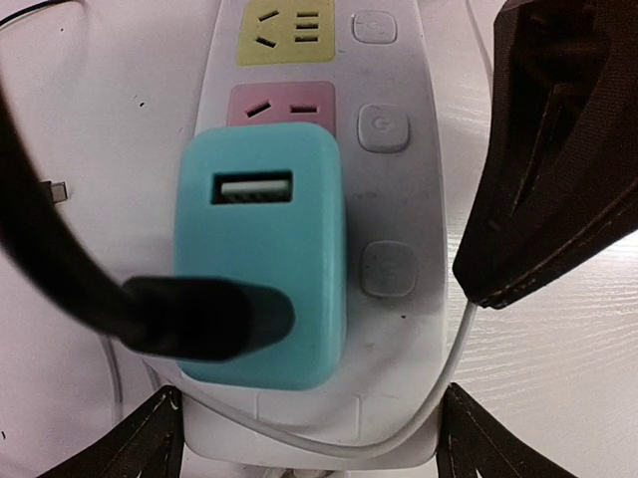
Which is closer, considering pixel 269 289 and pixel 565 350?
pixel 269 289

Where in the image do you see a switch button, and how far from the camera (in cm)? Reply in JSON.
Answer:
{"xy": [384, 130], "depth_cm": 9.7}

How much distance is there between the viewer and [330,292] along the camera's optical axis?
4.5 cm

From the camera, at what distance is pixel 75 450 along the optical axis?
0.10m

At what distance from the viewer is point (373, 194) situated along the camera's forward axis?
3.71 inches

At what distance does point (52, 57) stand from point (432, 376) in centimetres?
22.8

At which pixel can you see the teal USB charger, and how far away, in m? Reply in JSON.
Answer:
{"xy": [264, 240], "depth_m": 0.046}

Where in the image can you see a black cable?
[190,319]

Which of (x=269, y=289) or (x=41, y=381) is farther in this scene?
(x=41, y=381)

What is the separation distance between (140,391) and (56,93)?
0.15 meters

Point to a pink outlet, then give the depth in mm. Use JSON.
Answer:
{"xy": [281, 103], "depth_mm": 100}

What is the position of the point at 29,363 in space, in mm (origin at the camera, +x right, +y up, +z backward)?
(-125, -59, -108)

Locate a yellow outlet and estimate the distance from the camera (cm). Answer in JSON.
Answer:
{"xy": [284, 30], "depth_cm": 10.5}

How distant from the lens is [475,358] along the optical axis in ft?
0.40

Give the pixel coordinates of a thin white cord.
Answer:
(439, 393)

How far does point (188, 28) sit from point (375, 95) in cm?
10.5

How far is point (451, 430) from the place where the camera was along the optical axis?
79mm

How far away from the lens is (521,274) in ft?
0.20

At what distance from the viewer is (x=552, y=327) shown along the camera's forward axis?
0.418 ft

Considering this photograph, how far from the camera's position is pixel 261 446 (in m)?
0.08

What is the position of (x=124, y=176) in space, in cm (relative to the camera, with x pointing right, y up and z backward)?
(-7.6, 2.3, -12.4)

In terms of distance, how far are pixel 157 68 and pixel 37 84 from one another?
7.5 cm
